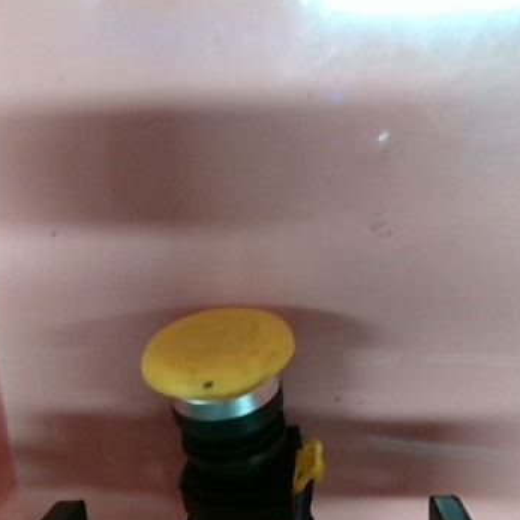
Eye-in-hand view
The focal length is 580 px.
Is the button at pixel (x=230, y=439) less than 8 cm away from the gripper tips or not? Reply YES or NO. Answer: YES.
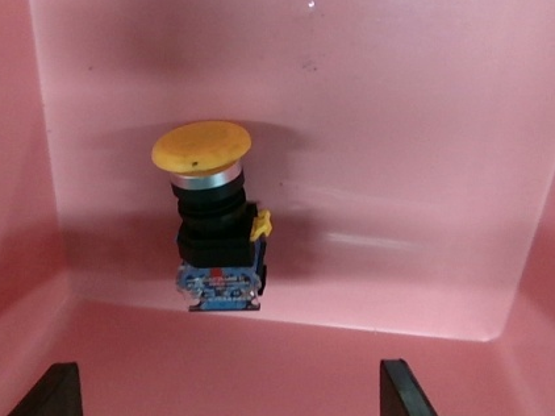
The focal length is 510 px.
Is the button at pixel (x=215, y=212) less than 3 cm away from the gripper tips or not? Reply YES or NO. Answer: NO.
